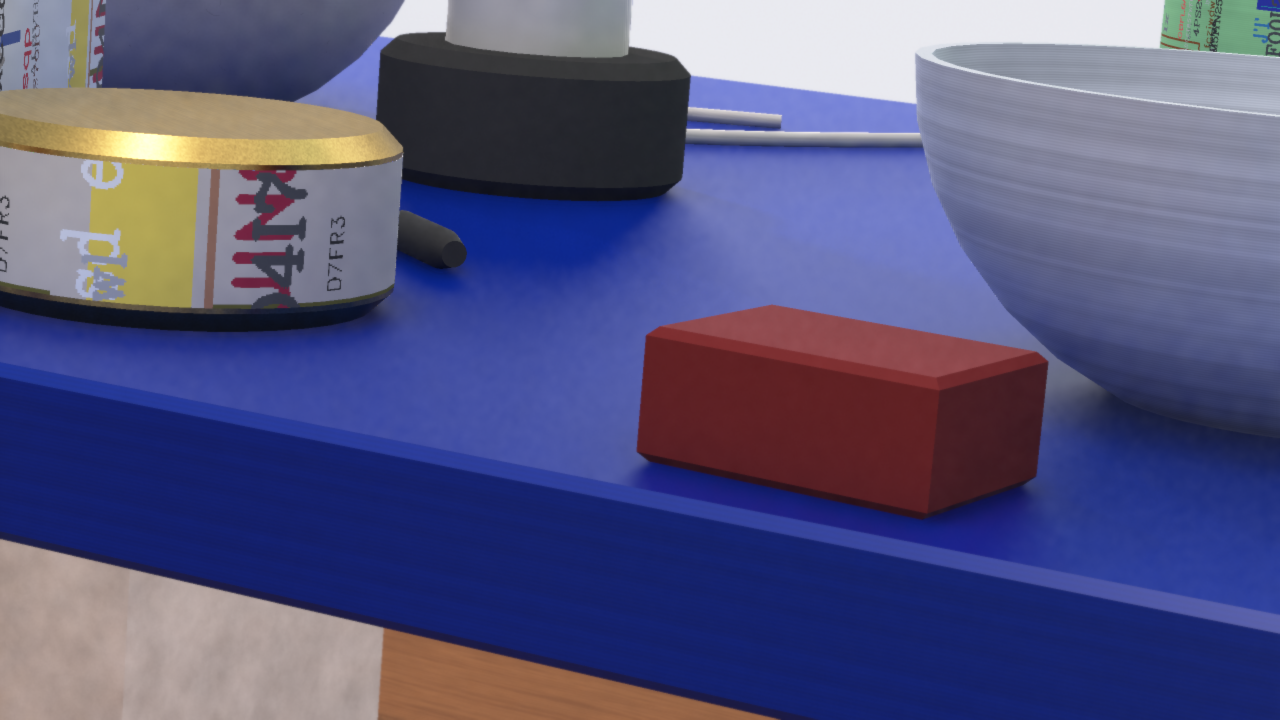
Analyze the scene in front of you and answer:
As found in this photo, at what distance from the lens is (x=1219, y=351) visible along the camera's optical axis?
1.638ft

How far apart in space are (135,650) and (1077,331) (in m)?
1.792

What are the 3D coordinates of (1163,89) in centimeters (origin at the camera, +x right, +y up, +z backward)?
(10.6, 5.5, -61.0)

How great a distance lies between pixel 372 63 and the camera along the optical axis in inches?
42.78

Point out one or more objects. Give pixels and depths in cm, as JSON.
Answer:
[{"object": "plug", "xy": [429, 242], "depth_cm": 62.9}]

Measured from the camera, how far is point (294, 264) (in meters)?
0.542

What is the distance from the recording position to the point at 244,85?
86.4cm

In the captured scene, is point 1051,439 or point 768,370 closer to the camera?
point 768,370

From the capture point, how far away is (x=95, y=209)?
0.531 metres

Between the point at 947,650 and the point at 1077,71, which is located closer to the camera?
the point at 947,650

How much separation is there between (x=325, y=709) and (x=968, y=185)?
2.017 meters

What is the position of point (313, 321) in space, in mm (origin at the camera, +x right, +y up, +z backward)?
(-60, 7, -551)

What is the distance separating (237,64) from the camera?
85.4cm

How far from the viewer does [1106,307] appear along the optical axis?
506mm

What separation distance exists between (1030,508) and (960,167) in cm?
9.0

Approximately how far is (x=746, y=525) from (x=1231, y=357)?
0.354 ft

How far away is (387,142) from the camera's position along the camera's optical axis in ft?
1.855

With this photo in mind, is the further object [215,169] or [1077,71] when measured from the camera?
[1077,71]
